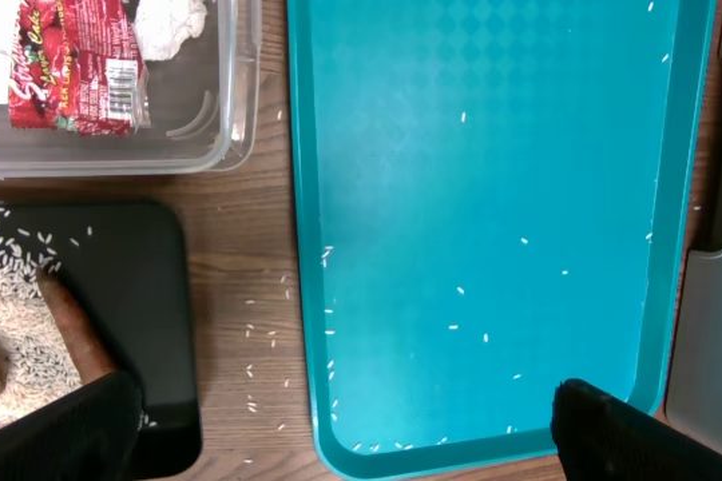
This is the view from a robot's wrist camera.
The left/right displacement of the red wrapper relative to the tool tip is 0.154 m left.
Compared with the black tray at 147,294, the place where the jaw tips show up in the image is lower.
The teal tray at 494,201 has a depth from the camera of 0.326 m.
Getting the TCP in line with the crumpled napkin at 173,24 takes 0.101 m left and 0.075 m up.
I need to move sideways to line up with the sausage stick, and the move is 0.176 m left.
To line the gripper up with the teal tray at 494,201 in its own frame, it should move 0.110 m right and 0.044 m down.
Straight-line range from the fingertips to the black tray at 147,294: 0.246 m.
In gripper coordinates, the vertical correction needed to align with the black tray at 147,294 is 0.092 m down.
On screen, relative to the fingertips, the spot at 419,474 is lower.
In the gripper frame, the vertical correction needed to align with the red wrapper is 0.054 m up.
